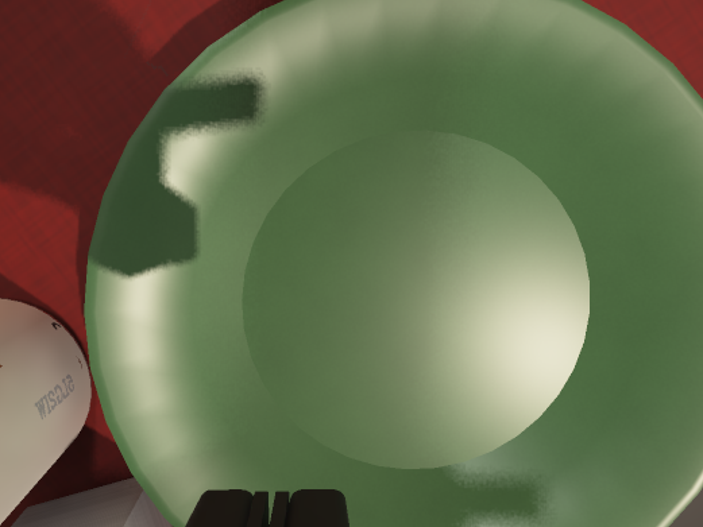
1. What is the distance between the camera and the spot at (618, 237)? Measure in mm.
183mm
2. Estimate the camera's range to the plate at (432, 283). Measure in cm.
18.8cm
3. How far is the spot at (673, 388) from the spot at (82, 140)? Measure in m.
0.178m
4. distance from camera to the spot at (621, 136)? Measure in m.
0.172m
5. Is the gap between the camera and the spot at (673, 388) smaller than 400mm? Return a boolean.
True
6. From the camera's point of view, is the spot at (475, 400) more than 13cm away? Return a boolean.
True
